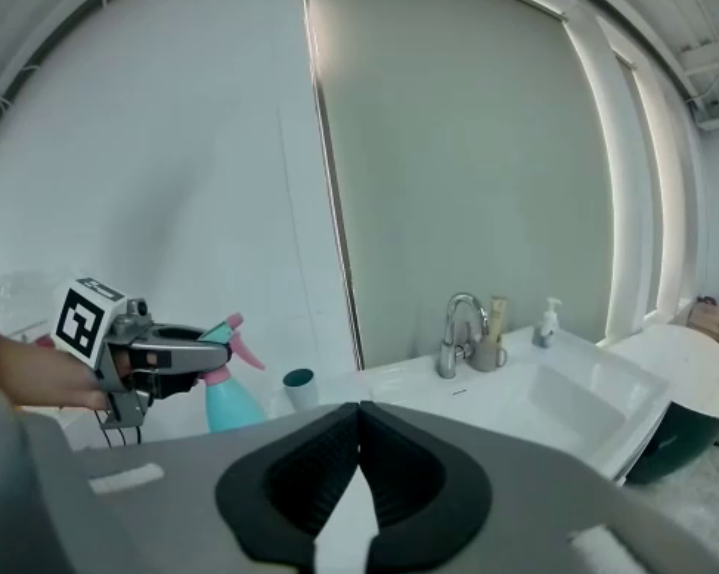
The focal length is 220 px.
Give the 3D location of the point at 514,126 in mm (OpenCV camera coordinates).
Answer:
(603, -632, 659)

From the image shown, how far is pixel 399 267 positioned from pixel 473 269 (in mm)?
277

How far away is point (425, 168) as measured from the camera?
66.4 cm

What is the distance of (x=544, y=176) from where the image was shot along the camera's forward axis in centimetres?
70.8

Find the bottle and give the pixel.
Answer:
(229,396)

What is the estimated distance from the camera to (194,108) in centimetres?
43.3

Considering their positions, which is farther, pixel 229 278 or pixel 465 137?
pixel 465 137

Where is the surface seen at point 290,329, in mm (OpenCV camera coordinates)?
(-187, 115, 579)

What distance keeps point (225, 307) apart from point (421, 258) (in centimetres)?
60.9

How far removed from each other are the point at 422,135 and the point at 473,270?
49.5 centimetres

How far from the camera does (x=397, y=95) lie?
606 millimetres

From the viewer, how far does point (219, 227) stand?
0.51m

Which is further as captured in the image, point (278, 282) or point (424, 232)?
point (424, 232)

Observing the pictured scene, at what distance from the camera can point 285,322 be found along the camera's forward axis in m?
0.57

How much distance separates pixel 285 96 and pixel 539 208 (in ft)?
3.18

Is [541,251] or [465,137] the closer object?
[465,137]

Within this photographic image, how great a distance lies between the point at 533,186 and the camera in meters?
0.71

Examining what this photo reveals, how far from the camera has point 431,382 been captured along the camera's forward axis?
567 millimetres
